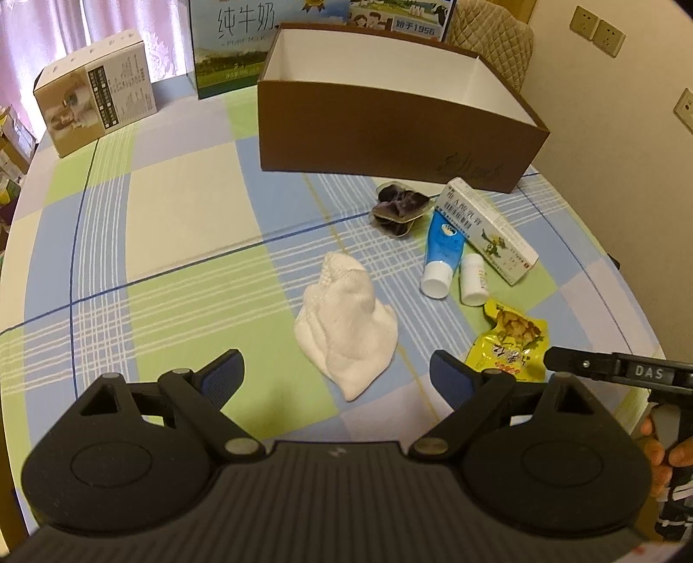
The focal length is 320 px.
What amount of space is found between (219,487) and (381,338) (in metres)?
0.212

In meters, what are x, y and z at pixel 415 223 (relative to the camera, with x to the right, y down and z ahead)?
(0.085, -0.059, 0.352)

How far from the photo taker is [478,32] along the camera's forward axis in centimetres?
59.5

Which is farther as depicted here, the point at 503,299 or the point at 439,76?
the point at 439,76

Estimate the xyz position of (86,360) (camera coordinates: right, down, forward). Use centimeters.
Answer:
(-23.1, 7.8, 22.1)

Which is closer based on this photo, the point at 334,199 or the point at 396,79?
the point at 334,199

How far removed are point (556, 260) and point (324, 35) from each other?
481mm

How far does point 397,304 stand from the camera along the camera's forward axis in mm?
296

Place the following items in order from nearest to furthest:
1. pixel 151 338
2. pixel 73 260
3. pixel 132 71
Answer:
pixel 151 338
pixel 73 260
pixel 132 71

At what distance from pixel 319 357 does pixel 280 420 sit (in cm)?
5.9

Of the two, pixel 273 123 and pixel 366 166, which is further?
pixel 366 166

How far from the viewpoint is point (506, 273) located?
0.318 metres

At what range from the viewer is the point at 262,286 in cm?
28.8

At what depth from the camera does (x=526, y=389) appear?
83 millimetres

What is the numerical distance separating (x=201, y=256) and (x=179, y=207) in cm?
7.6

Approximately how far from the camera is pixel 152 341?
245 mm

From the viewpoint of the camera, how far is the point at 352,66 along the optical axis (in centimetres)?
46.4

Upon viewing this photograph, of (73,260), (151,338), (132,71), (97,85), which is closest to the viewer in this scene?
(151,338)

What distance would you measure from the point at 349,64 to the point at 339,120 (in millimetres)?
248

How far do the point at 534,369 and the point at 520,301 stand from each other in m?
0.087

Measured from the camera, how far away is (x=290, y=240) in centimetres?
32.0

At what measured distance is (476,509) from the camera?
4.0cm

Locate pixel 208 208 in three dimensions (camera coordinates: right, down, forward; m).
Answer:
(-0.142, -0.073, 0.327)
